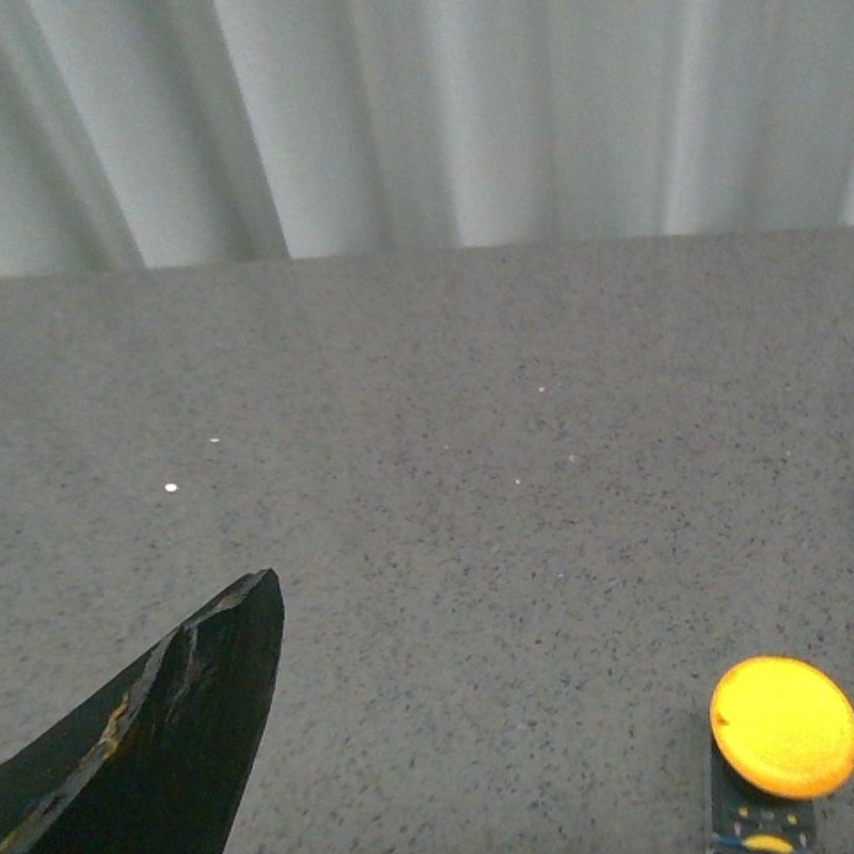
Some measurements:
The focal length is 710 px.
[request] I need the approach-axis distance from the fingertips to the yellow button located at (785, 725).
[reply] about 1.9 in
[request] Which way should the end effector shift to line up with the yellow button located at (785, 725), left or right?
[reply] right
